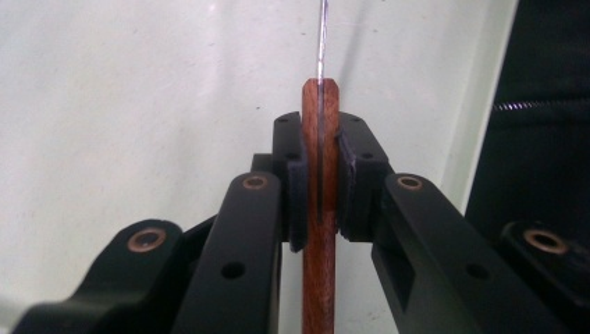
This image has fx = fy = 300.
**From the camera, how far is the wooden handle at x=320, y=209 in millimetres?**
Around 90 millimeters.

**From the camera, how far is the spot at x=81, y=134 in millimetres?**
Around 147 millimeters.

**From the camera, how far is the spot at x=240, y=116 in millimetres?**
Around 158 millimeters.

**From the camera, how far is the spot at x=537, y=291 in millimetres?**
Around 56 millimeters.

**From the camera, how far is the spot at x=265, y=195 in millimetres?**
Around 72 millimeters.

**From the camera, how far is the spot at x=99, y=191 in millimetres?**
Around 144 millimeters.

